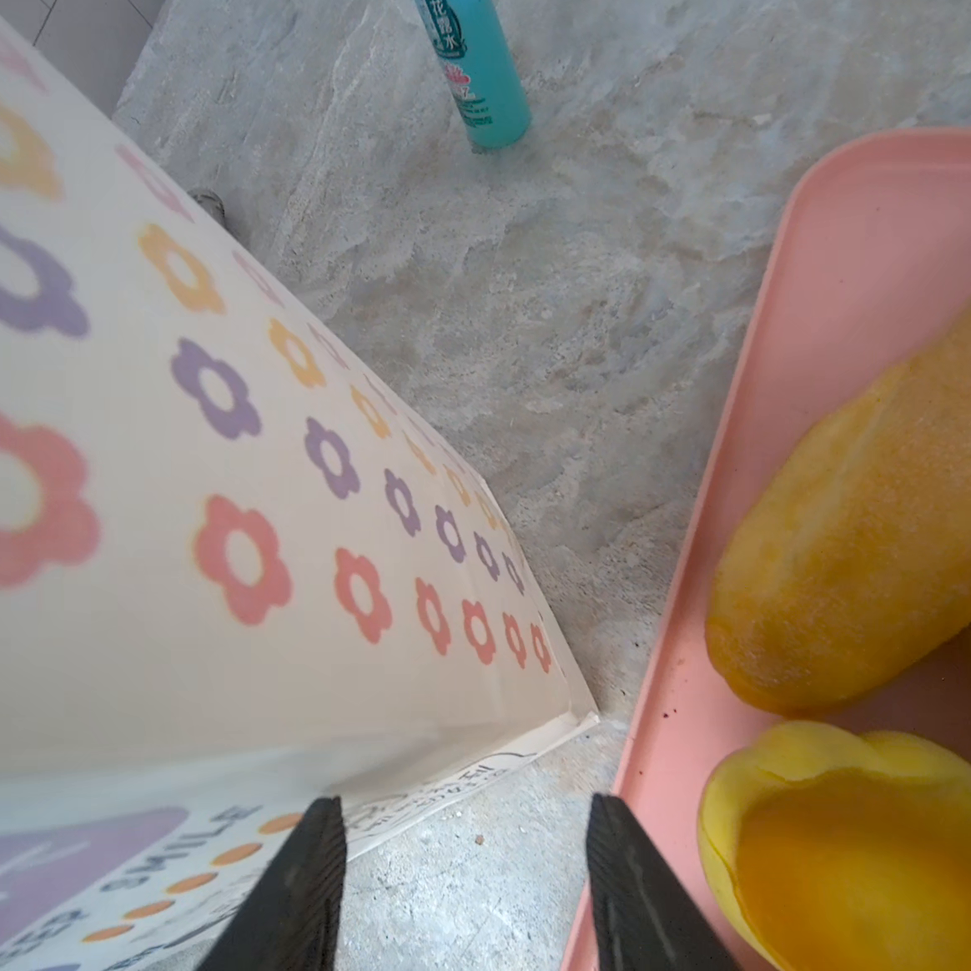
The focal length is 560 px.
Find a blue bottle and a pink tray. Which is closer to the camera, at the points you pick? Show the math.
Blue bottle: at (460, 17), depth ≈ 24.8 cm
Pink tray: at (917, 208), depth ≈ 21.7 cm
Depths: 21.7 < 24.8
Closer to the camera: pink tray
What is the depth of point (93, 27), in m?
0.502
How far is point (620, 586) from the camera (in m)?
0.231
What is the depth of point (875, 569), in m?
0.153
